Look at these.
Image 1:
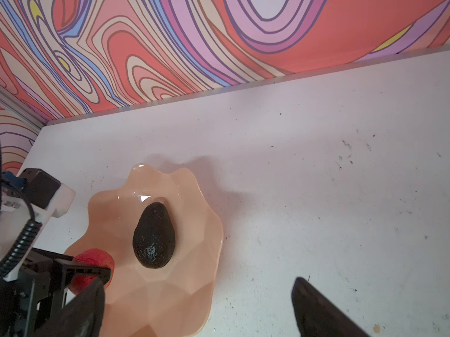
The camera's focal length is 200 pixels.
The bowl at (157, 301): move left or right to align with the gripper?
right

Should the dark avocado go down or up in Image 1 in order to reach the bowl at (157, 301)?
down

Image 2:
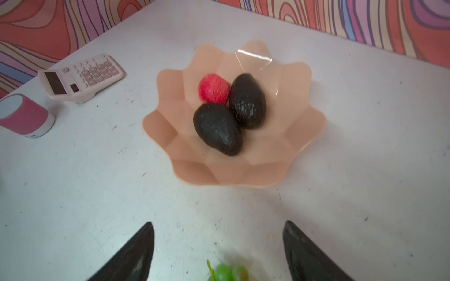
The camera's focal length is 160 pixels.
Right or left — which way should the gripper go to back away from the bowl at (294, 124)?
left

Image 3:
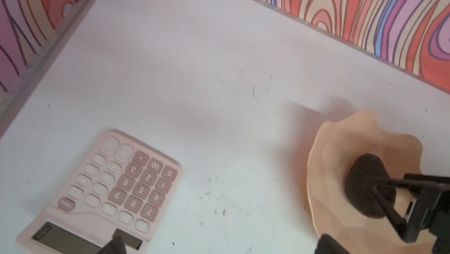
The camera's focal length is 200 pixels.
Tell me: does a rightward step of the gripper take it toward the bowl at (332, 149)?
yes

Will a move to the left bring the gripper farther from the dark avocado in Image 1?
no

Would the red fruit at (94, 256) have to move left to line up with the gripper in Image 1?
no

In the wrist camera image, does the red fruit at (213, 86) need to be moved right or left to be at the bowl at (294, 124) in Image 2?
right

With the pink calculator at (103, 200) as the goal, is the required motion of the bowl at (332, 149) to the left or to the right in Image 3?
left

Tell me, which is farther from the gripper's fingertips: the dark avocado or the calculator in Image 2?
the calculator

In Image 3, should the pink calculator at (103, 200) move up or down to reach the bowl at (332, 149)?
up

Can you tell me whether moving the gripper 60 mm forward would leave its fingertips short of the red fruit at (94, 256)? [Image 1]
yes

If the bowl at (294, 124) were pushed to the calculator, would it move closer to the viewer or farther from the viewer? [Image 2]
farther

